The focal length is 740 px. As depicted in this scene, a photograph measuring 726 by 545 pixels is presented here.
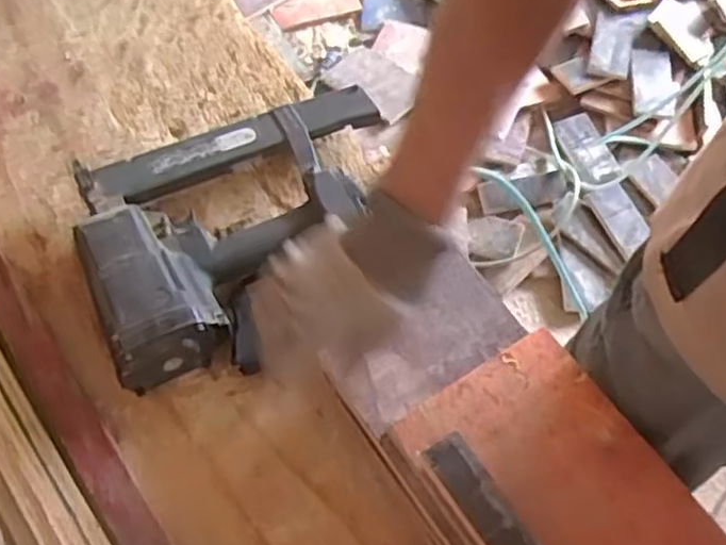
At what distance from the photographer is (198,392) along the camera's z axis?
621 mm

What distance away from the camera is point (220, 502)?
585 millimetres

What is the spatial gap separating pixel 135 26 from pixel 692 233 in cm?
65.8

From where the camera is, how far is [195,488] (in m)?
0.58

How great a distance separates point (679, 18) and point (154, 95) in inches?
54.26

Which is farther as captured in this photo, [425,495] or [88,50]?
[88,50]

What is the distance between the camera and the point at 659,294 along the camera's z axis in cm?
43.5

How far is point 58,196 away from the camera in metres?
0.71

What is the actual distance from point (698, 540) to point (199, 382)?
1.295ft

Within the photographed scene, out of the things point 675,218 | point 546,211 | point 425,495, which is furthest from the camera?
point 546,211

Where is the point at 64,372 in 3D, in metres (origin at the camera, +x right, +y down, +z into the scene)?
(-0.239, 0.080, 0.596)

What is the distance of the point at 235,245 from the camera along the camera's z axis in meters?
0.65

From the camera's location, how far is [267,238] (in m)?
0.65

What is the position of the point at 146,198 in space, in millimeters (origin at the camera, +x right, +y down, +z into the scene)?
(-195, -67, 672)

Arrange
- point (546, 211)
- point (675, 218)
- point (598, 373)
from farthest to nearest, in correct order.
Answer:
point (546, 211), point (598, 373), point (675, 218)

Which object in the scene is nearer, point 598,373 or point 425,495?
point 425,495

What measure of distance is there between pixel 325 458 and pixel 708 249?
1.113 ft

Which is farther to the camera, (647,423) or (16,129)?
(16,129)

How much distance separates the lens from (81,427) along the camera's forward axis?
22.91 inches

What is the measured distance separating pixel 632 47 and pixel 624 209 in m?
0.44

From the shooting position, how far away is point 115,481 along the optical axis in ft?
1.87

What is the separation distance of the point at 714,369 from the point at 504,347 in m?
0.18

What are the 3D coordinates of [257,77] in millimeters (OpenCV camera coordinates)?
(-116, -213, 815)
